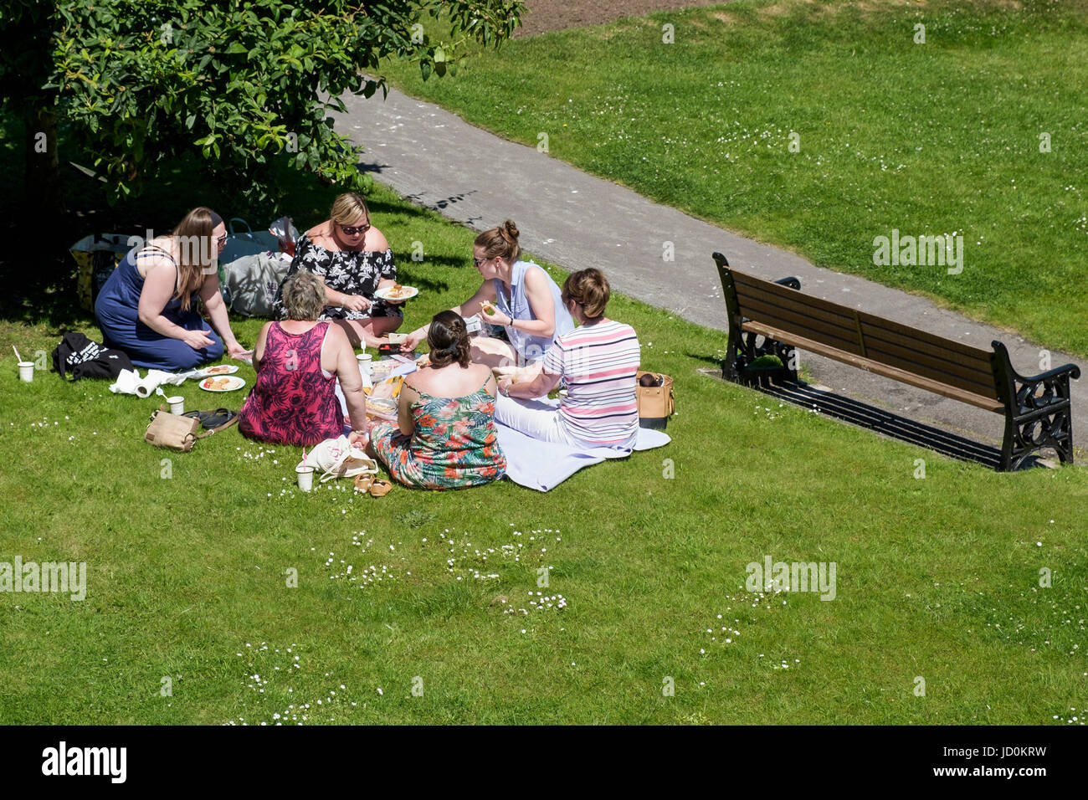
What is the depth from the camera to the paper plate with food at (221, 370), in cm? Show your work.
Opposite edges: (200, 371), (238, 367)
Real size across the line of sight ≈ 33.4 cm
Size in pixels = √((238 − 200)² + (371 − 367)²) = 38 px
Focal length ≈ 1200 px
Distance from the camera = focal length × real size ÷ size in pixels = 1200 × 33.4 ÷ 38 = 1054.7 cm
